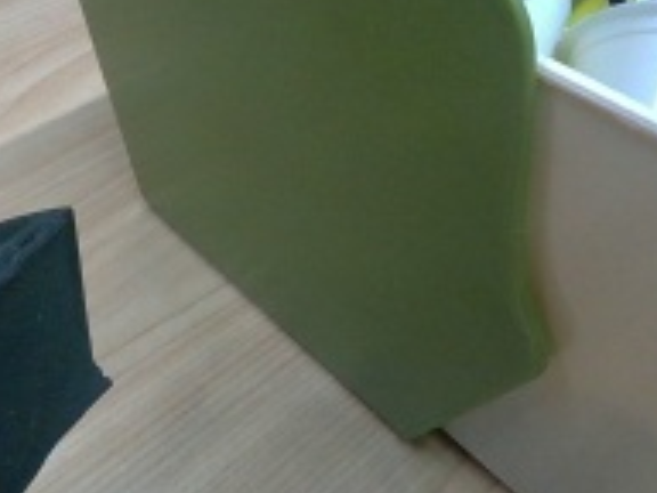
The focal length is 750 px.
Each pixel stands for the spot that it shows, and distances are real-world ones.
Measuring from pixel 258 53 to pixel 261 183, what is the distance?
0.037 m

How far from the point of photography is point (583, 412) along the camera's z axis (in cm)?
12.5

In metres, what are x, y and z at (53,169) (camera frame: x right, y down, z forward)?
(-0.093, -0.026, 0.259)

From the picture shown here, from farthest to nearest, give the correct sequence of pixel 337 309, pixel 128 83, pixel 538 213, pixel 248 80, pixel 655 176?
pixel 128 83 → pixel 337 309 → pixel 248 80 → pixel 538 213 → pixel 655 176

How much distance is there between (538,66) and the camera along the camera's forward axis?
0.088 meters

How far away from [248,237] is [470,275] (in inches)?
3.16

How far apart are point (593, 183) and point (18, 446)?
0.068 m

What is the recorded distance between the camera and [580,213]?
0.088 metres

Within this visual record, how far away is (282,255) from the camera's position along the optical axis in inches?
6.99

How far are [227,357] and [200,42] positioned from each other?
0.088 m

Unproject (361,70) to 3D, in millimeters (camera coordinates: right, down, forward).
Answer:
(5, -27, 114)

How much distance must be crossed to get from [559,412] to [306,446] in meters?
0.073

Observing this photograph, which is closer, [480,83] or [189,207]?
[480,83]

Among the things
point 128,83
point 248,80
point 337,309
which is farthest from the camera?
point 128,83

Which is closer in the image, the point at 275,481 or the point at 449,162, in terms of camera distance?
the point at 449,162

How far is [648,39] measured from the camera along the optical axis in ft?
0.406

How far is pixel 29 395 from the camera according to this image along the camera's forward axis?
7.9 cm

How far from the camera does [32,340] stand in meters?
0.079

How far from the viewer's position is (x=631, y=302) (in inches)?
3.54

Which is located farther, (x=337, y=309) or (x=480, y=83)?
(x=337, y=309)

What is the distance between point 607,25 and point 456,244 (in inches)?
2.03

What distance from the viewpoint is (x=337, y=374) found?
194 mm

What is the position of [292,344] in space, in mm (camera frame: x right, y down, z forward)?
(-9, 26, 206)
